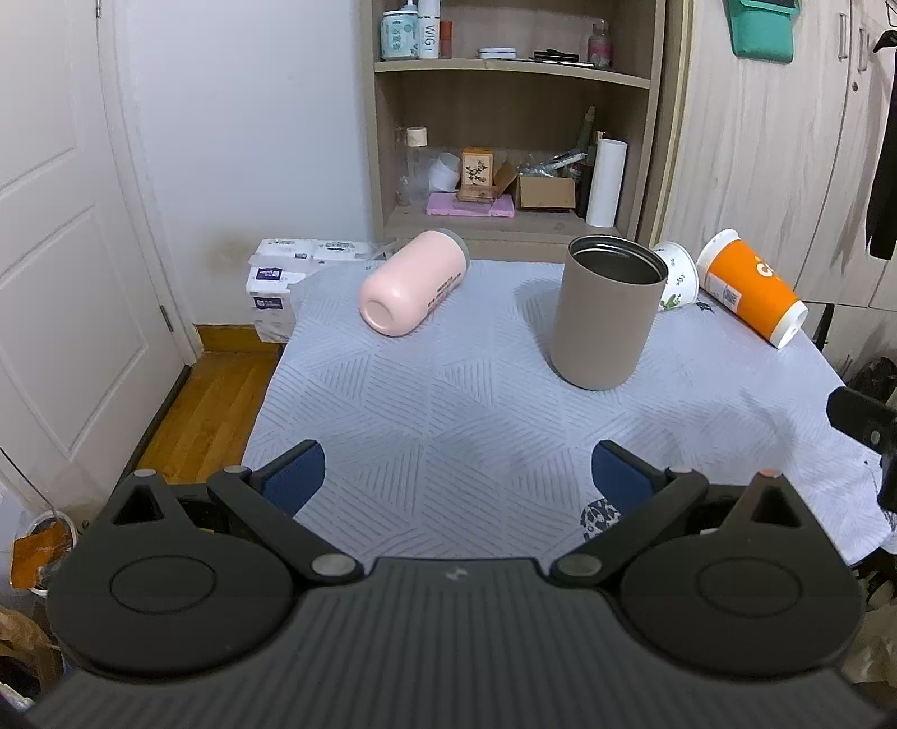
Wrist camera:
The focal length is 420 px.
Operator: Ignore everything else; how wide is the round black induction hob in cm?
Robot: I don't see the round black induction hob anywhere in the frame.
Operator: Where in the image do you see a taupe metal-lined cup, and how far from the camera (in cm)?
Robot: x=610, y=311, 27.1 cm
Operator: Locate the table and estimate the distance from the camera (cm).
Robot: x=449, y=405, 30.9 cm
